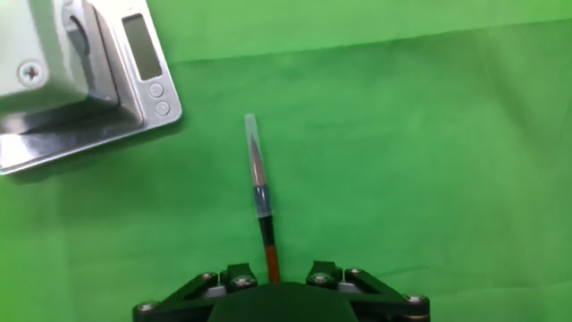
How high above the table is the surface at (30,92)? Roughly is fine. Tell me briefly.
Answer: The surface at (30,92) is 10 centimeters above the table.
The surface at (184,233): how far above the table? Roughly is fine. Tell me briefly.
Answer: The surface at (184,233) is 0 centimeters above the table.
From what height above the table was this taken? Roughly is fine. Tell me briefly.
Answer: The lens's height over the table is 28 centimeters.
